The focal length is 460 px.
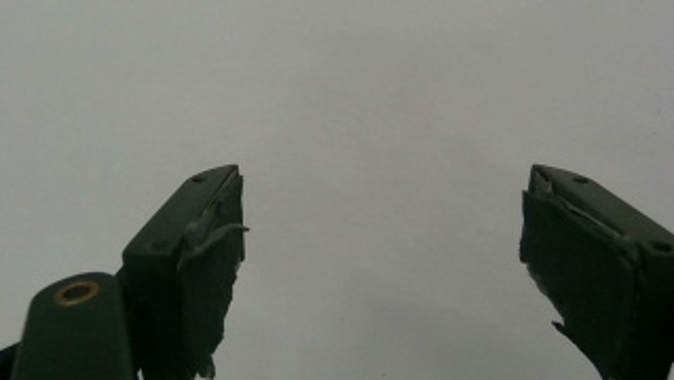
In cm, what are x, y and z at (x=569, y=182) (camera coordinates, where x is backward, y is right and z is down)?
(-9.0, 4.6, -0.2)

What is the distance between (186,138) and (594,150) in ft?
0.551

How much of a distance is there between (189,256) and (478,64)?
16.7cm

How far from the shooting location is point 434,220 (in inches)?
6.89

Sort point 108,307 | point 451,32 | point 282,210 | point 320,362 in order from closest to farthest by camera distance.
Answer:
1. point 108,307
2. point 320,362
3. point 282,210
4. point 451,32

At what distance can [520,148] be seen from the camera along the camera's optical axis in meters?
0.183

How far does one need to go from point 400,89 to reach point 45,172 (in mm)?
155

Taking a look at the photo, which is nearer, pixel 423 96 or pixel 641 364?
pixel 641 364

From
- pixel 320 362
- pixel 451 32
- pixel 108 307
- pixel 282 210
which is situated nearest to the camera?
pixel 108 307

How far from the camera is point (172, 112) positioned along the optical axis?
201 millimetres

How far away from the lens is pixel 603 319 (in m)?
0.075

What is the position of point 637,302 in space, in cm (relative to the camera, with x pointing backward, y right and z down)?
(-6.8, 4.5, 1.7)

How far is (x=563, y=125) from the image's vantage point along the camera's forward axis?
0.186 m

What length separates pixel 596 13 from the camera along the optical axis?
20.5 centimetres

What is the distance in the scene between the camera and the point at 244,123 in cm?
19.7

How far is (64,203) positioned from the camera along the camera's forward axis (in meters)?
0.188

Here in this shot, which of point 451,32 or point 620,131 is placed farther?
point 451,32

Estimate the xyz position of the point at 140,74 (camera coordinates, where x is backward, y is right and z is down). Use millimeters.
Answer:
(-210, -90, -53)

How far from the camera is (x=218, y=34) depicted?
0.216 meters

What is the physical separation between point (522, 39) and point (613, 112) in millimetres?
50

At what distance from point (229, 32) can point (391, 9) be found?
0.078 metres

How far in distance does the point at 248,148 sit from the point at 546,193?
0.424 feet

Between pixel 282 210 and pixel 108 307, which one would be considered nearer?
pixel 108 307
